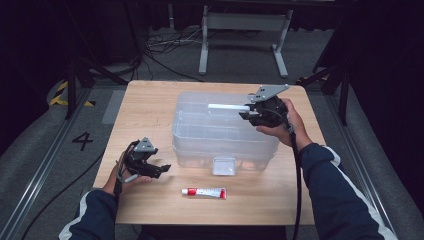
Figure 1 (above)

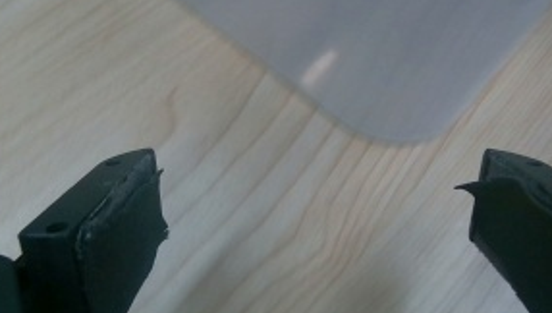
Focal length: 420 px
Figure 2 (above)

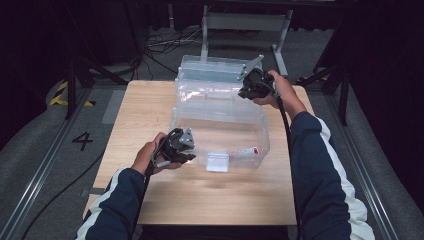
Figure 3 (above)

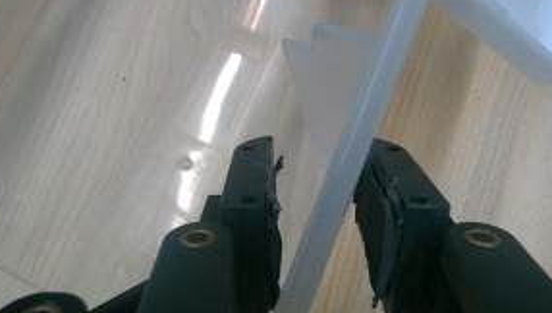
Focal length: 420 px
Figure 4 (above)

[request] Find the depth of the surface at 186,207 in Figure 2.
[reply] 129 mm
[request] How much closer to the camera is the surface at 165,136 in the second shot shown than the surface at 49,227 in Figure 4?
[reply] 41 mm
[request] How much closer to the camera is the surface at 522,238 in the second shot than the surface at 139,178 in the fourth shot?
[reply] 100 mm
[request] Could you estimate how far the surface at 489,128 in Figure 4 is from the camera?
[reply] 163 mm
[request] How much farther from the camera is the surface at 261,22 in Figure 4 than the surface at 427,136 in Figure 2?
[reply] 49 mm
